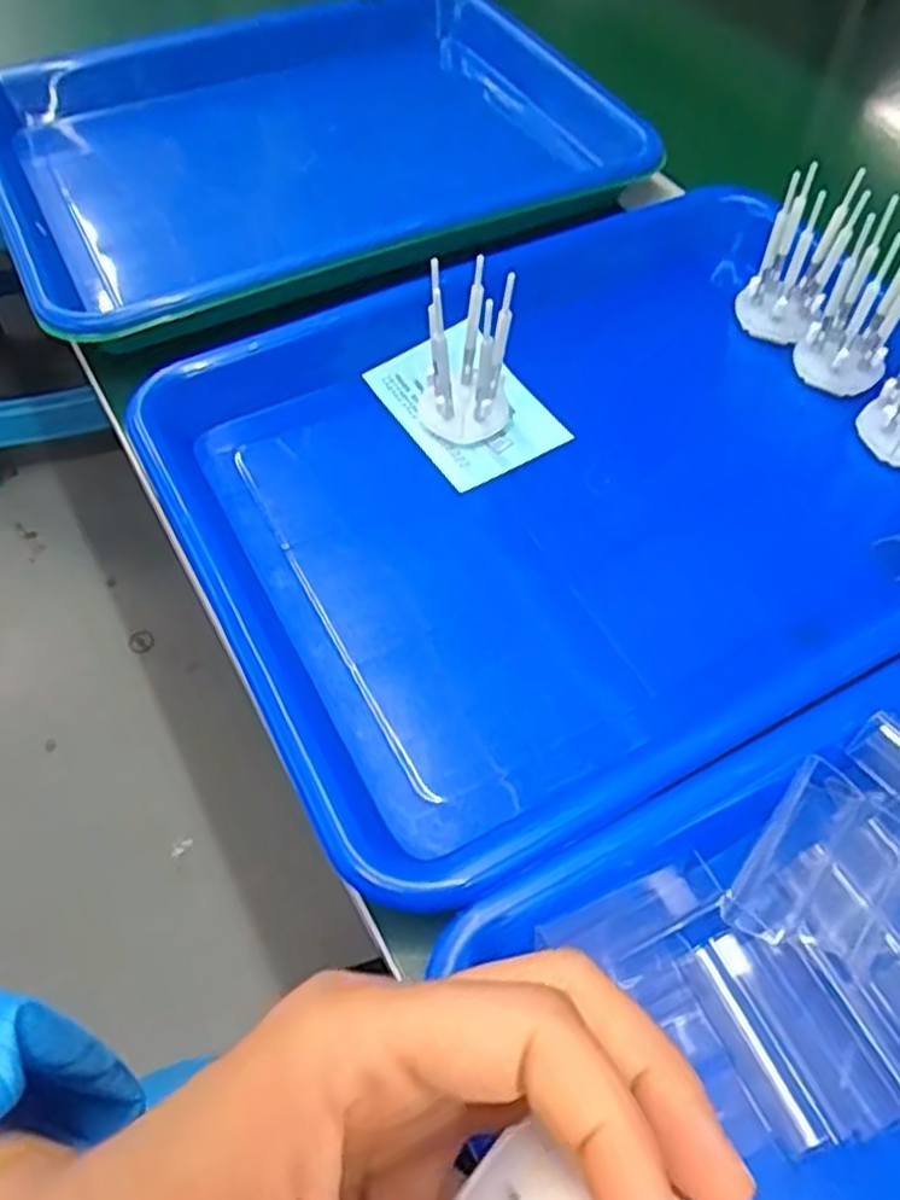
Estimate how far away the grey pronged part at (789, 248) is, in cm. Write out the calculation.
Endpoints: (861, 167), (779, 345)
Actual span ≈ 8.8 cm
Apparent span = √((861 − 779)² + (345 − 167)²) = 196 px
Focal length ≈ 840 px
Distance = focal length × actual span / apparent span = 840 × 8.8 / 196 = 37.7 cm
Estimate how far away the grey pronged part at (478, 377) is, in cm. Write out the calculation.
Endpoints: (479, 254), (473, 446)
Actual span ≈ 7.8 cm
Apparent span = √((479 − 473)² + (446 − 254)²) = 192 px
Distance = focal length × actual span / apparent span = 840 × 7.8 / 192 = 34.1 cm
